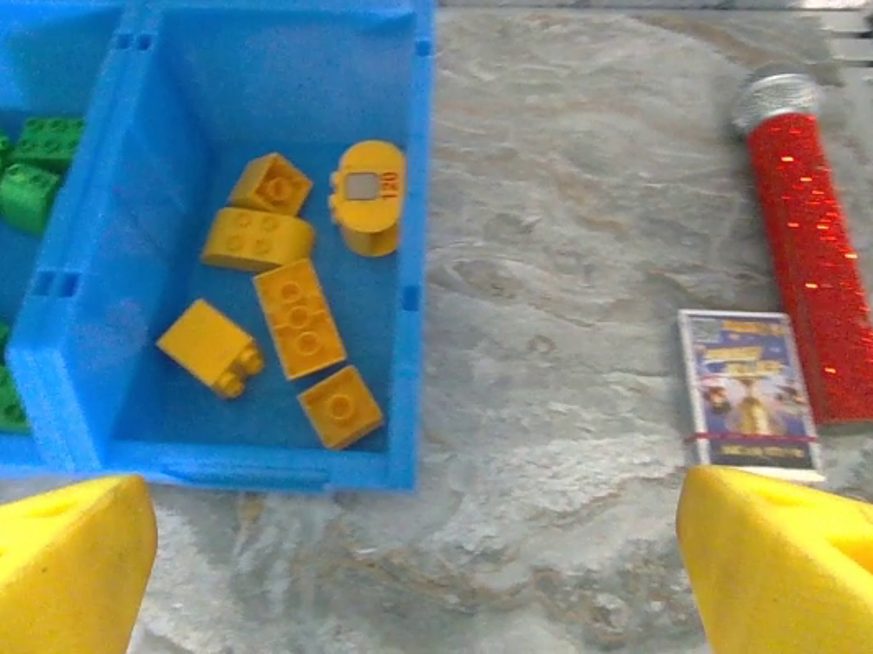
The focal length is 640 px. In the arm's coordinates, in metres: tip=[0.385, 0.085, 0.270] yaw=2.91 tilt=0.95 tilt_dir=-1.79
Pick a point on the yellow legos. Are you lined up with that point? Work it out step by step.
Yellow legos: at (283, 301)
Where the gripper would land if it went straight down: (427, 582)
Offset right in the picture ≈ -0.074 m
Offset up in the picture ≈ 0.139 m
Picture right, in the arm's axes = (cos(yaw), sin(yaw)) = (cos(2.91), sin(2.91)) = (-0.973, 0.230)
Picture up, in the arm's axes = (-sin(yaw), cos(yaw)) = (-0.230, -0.973)
Move = offset right × picture right + offset up × picture up = -0.074 × (-0.973, 0.230) + 0.139 × (-0.230, -0.973) = (0.040, -0.152) m
Goal = tip + move = (0.385, 0.085) + (0.040, -0.152) = (0.425, -0.067) m
Distance to move = √(0.040² + (-0.152)²) = 0.157 m
Lined up (within 0.02 m)? 0.157 ≥ 0.02, so no
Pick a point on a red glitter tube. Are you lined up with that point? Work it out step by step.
Red glitter tube: at (812, 252)
Where the gripper would land if it went straight down: (427, 582)
Offset right in the picture ≈ 0.218 m
Offset up in the picture ≈ 0.157 m
Picture right, in the arm's axes = (cos(yaw), sin(yaw)) = (cos(2.91), sin(2.91)) = (-0.973, 0.230)
Picture up, in the arm's axes = (-sin(yaw), cos(yaw)) = (-0.230, -0.973)
Move = offset right × picture right + offset up × picture up = 0.218 × (-0.973, 0.230) + 0.157 × (-0.230, -0.973) = (-0.248, -0.103) m
Goal = tip + move = (0.385, 0.085) + (-0.248, -0.103) = (0.137, -0.018) m
Distance to move = √((-0.248)² + (-0.103)²) = 0.269 m
Lined up (within 0.02 m)? 0.269 ≥ 0.02, so no
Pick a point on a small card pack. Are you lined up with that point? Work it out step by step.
Small card pack: at (747, 391)
Where the gripper would land if it went straight down: (427, 582)
Offset right in the picture ≈ 0.171 m
Offset up in the picture ≈ 0.086 m
Picture right, in the arm's axes = (cos(yaw), sin(yaw)) = (cos(2.91), sin(2.91)) = (-0.973, 0.230)
Picture up, in the arm's axes = (-sin(yaw), cos(yaw)) = (-0.230, -0.973)
Move = offset right × picture right + offset up × picture up = 0.171 × (-0.973, 0.230) + 0.086 × (-0.230, -0.973) = (-0.186, -0.044) m
Goal = tip + move = (0.385, 0.085) + (-0.186, -0.044) = (0.199, 0.041) m
Distance to move = √((-0.186)² + (-0.044)²) = 0.191 m
Lined up (within 0.02 m)? 0.191 ≥ 0.02, so no
